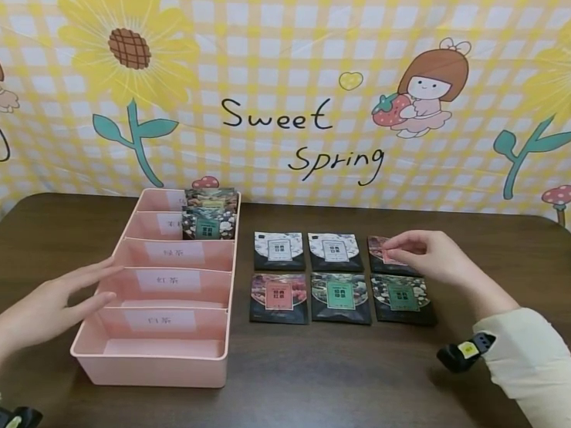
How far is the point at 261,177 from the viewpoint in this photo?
64.0 cm

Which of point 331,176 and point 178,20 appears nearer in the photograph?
point 178,20

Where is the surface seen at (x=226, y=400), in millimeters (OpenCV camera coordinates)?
(-65, 227, 416)

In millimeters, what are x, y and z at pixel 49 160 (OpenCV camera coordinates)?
(-407, -102, 621)

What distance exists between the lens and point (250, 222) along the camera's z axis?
66.4 centimetres

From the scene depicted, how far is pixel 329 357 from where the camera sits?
0.470 metres

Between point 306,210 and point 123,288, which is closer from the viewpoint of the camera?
point 123,288

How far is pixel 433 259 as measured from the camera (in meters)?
0.459

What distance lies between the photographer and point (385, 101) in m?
0.543

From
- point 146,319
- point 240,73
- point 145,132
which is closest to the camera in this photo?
point 146,319

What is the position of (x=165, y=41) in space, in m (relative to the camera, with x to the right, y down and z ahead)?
(-0.150, -0.239, 0.456)

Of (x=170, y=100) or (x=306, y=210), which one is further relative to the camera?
(x=306, y=210)

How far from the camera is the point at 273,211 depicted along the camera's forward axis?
0.714m

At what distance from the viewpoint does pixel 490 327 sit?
1.291 ft

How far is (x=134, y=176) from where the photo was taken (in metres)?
0.639

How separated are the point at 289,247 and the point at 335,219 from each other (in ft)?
0.430

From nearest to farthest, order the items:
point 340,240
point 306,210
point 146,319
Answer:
point 146,319, point 340,240, point 306,210

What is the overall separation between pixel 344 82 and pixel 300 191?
0.233 m

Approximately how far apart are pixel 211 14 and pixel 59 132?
1.025 feet

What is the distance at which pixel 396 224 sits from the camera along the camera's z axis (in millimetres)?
711

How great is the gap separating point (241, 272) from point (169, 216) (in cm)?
14.4

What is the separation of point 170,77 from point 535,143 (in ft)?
1.895

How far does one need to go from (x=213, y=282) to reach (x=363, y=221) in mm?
330
